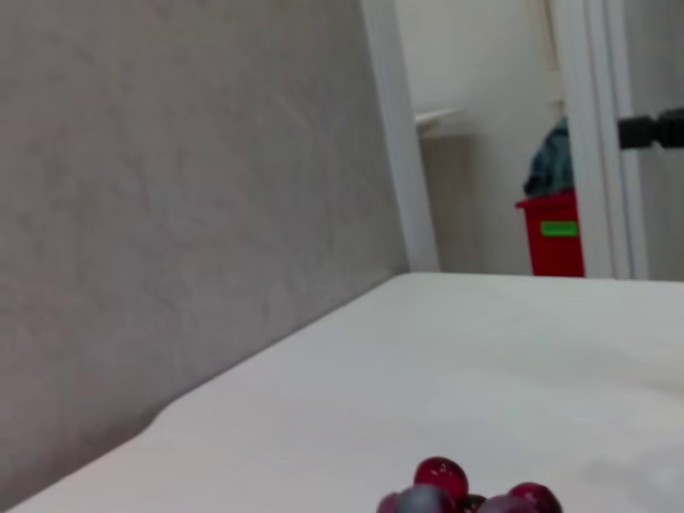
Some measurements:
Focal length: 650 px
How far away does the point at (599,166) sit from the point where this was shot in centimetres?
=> approx. 134.1cm
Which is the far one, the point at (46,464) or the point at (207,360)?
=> the point at (207,360)
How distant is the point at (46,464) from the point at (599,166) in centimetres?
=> approx. 115.1cm
